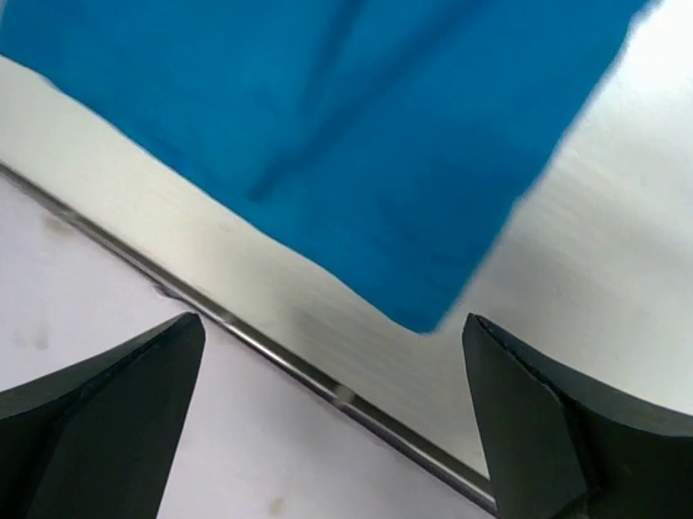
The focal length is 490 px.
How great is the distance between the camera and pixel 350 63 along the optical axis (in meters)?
0.166

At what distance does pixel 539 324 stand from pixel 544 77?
0.085 metres

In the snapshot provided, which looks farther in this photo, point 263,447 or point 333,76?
point 263,447

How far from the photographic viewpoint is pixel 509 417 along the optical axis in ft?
0.354

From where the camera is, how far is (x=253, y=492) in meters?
0.253

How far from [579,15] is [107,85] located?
179 mm

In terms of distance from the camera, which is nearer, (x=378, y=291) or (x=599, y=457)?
(x=599, y=457)

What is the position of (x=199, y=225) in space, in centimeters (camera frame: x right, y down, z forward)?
(-6.5, -1.5, 21.5)

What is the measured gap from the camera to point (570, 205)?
160mm

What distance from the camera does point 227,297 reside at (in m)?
0.222

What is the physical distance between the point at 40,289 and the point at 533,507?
0.264 m

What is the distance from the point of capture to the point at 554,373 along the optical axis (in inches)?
3.83

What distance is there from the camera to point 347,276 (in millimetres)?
196

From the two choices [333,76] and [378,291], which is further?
[378,291]

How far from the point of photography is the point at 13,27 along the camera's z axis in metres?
0.206

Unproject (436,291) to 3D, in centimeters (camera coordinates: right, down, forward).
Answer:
(3.4, 1.2, 18.6)

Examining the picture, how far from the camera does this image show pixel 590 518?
7.1 centimetres

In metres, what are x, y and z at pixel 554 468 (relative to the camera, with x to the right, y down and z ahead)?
(0.037, 0.037, 0.084)

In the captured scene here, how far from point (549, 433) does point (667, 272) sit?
0.332 ft

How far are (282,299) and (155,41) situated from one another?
11.4 centimetres

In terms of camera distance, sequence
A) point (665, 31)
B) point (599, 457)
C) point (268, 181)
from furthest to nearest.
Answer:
point (268, 181) → point (665, 31) → point (599, 457)

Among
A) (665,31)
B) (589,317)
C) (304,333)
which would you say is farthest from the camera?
(304,333)

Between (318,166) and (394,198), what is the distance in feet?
0.102
